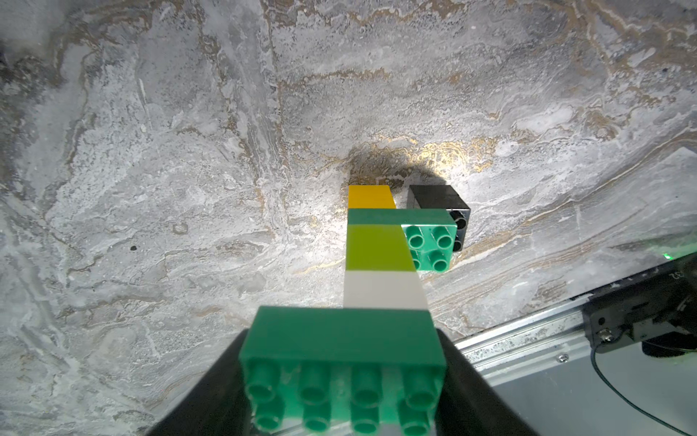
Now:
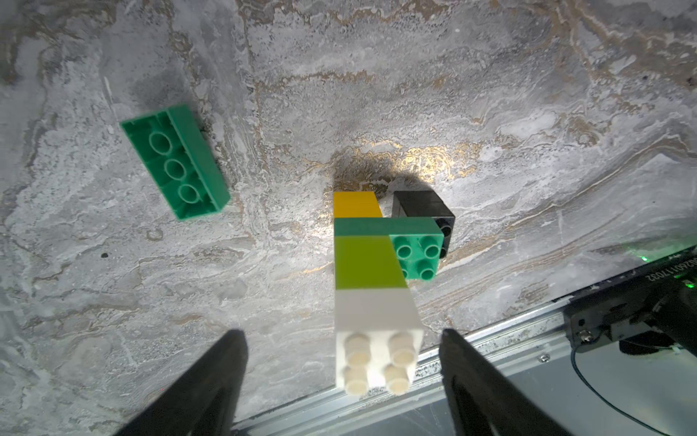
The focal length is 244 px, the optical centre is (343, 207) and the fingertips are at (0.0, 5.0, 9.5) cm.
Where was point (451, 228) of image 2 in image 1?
[465, 221]
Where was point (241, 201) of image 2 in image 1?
[262, 196]
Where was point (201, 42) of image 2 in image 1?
[229, 44]
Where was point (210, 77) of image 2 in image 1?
[236, 77]
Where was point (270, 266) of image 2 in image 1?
[288, 260]
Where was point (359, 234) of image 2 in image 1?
[372, 223]
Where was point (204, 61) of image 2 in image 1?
[231, 62]
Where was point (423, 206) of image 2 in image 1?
[438, 199]
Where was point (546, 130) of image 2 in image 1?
[562, 124]
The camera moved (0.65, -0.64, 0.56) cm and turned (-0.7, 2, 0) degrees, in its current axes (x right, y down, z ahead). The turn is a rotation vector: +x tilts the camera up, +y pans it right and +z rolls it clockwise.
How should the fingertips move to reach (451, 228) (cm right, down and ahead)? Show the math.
Match in image 1: (465, 221)
Lens distortion: small
With the camera's turn undone = (465, 221) rotated by (0.7, -2, 0) degrees = (454, 218)
Parallax in y = 218 - 228 = -10 px
Pixels from centre = 218 - 207 = 11 px
Depth = (focal length * move down - pixels from centre * move ahead) / parallax = (244 * (-0.64) - 11 * 0.56) / (-10) = (-156.16 - 6.16) / (-10) = -162.32 / (-10) = 16.2 cm
Right of the camera = (x - centre x) * depth / focal length = (451 - 343) * 16.2 / 244 = 7.2 cm
Down from the camera = (y - centre y) * depth / focal length = (228 - 207) * 16.2 / 244 = 1.4 cm
From the fingertips = (right, down, depth) - fingertips = (7.2, 1.4, 16.2) - (0.0, 5.0, 9.5) = (7.2, -3.6, 6.7) cm
Would closing now pinch that exact spot? no
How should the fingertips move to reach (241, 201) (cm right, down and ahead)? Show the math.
Match in image 1: (262, 196)
Lens distortion: small
With the camera's turn undone = (262, 196) rotated by (0.7, -2, 0) degrees = (252, 193)
Parallax in x = 252 - 241 = 11 px
Pixels from centre = 252 - 343 = -91 px
Depth = (focal length * move right - pixels from centre * move ahead) / parallax = (244 * 0.65 - (-91) * 0.56) / 11 = (158.6 - (-50.96)) / 11 = 209.56 / 11 = 19.1 cm
Right of the camera = (x - centre x) * depth / focal length = (241 - 343) * 19.1 / 244 = -8.0 cm
Down from the camera = (y - centre y) * depth / focal length = (201 - 207) * 19.1 / 244 = -0.5 cm
From the fingertips = (right, down, depth) - fingertips = (-8.0, -0.5, 19.1) - (0.0, 5.0, 9.5) = (-8.0, -5.5, 9.6) cm
Would closing now pinch that exact spot? no
